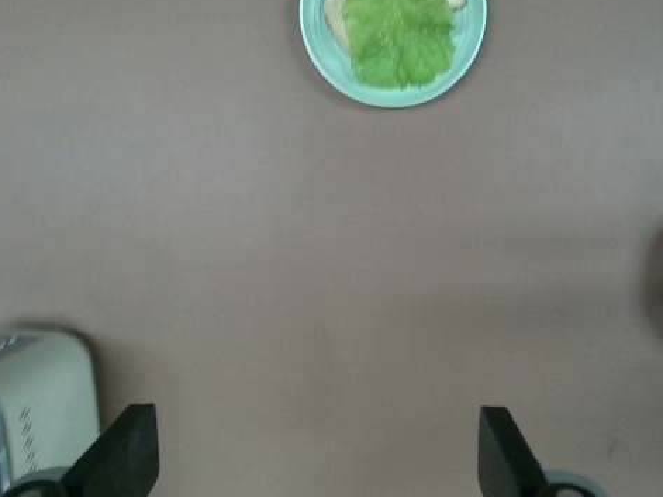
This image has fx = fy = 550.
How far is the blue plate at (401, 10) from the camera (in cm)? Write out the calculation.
Actual span ≈ 20.0 cm
Endpoints: (300, 10), (486, 10)
Apparent span = 486 − 300 = 186 px
Distance from the camera = focal length × actual span ÷ apparent span = 550 × 20.0 ÷ 186 = 59.1 cm
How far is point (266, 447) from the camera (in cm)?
64.4
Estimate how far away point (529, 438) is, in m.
0.64
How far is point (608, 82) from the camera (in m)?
0.60
